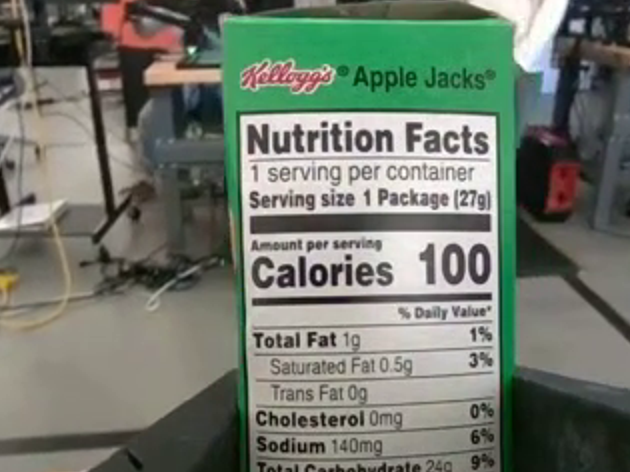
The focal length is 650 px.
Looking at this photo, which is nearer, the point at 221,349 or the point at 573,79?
the point at 221,349

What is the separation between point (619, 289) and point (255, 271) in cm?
269.0

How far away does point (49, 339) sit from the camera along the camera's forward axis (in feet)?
7.261

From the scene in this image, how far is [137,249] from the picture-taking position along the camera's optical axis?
2.883 meters

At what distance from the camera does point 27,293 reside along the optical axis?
2.530 meters

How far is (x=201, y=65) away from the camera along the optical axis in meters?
2.414

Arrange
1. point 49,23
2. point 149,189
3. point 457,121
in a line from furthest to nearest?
1. point 149,189
2. point 49,23
3. point 457,121

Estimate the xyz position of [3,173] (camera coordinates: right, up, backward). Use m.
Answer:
(-1.445, 0.288, -3.009)

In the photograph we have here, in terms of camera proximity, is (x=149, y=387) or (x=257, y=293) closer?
(x=257, y=293)

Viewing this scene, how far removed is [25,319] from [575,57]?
2.393 meters

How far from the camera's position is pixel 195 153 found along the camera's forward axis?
8.180 ft

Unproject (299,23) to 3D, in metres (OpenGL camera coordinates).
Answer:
(-0.002, 0.030, -0.094)

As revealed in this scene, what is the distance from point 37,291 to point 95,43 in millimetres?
1040

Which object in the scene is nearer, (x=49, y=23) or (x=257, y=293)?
(x=257, y=293)

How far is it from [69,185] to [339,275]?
11.639 ft

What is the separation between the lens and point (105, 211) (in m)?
3.066

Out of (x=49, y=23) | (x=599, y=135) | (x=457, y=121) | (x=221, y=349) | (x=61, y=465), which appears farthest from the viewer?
(x=599, y=135)

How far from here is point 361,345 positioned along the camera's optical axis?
0.090 metres

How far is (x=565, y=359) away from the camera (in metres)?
2.044

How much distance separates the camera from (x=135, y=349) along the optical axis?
2.155m

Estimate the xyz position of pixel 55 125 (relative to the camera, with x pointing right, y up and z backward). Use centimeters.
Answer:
(-154.6, 65.4, -388.9)

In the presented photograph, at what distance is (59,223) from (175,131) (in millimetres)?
799

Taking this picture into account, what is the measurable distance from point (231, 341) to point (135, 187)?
50.09 inches
